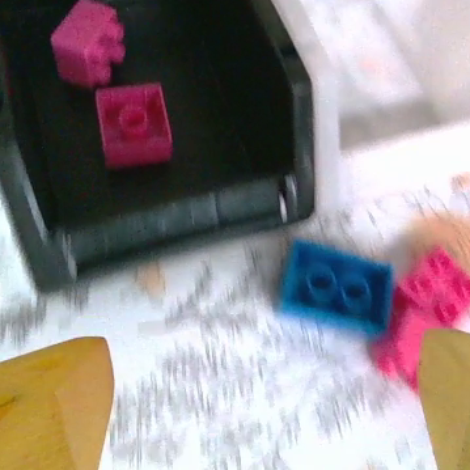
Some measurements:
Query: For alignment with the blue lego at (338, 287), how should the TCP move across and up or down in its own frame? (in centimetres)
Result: right 3.5 cm; down 7.5 cm
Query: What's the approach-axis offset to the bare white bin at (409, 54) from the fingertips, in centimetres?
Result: 25.0 cm
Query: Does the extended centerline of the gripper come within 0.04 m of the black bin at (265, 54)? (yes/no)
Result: yes
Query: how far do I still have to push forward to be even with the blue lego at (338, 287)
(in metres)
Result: 0.115 m
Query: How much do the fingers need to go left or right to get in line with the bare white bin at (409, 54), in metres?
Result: right 0.093 m
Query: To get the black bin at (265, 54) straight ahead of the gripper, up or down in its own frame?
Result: up
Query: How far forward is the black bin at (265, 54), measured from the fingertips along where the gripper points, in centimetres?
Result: 14.7 cm
